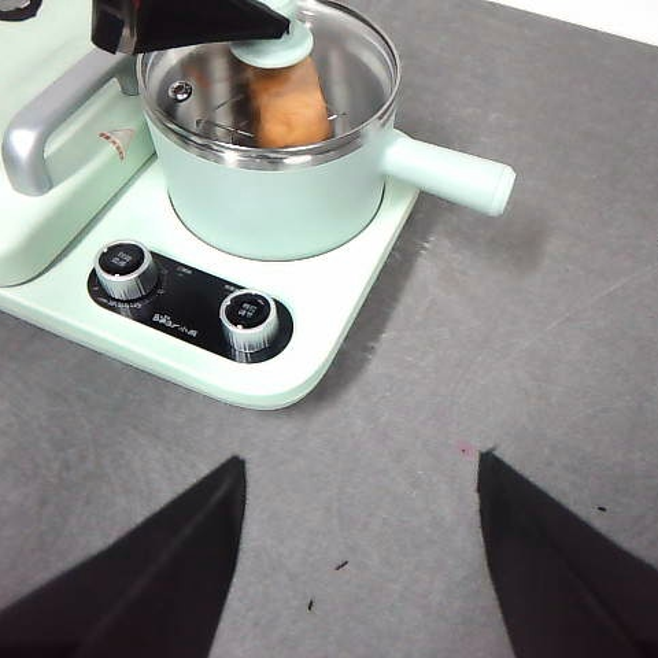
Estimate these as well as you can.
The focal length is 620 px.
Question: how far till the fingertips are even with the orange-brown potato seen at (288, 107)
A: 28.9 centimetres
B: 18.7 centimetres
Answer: A

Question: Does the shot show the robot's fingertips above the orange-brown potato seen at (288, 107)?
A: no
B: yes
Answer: A

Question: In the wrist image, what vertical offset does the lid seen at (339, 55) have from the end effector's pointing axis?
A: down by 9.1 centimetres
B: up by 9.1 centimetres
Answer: B

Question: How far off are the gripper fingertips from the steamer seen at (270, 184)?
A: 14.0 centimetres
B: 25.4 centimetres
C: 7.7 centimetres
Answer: B

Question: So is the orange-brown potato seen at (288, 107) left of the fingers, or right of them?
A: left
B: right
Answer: A

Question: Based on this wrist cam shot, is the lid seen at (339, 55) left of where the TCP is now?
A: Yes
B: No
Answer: A

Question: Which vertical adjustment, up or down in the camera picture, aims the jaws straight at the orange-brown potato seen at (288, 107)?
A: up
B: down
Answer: A

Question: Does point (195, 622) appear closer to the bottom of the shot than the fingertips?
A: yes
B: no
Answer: A

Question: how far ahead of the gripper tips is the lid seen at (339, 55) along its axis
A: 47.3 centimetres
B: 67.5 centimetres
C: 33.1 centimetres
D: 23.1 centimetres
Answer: C

